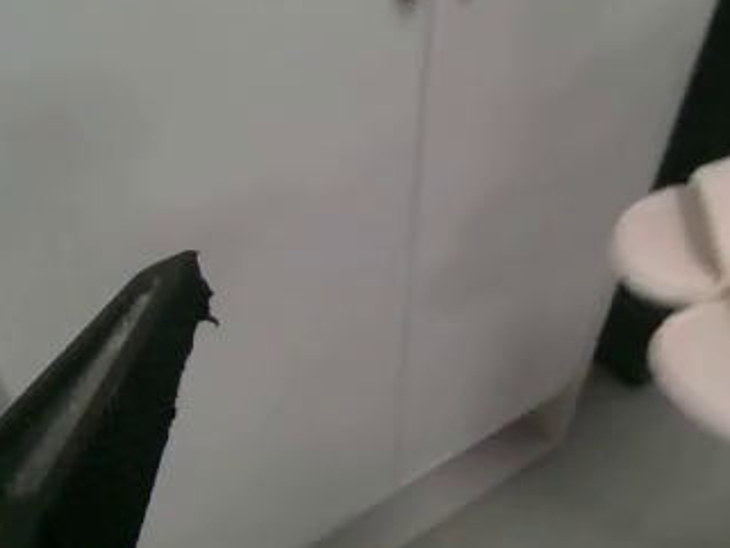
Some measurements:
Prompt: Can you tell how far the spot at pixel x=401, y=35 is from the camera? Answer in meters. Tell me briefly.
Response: The estimated depth of the spot at pixel x=401, y=35 from the camera is 0.288m.

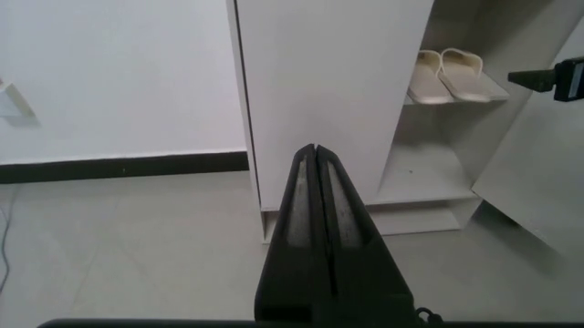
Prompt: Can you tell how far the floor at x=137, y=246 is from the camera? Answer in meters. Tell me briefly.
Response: The estimated depth of the floor at x=137, y=246 from the camera is 0.612m.

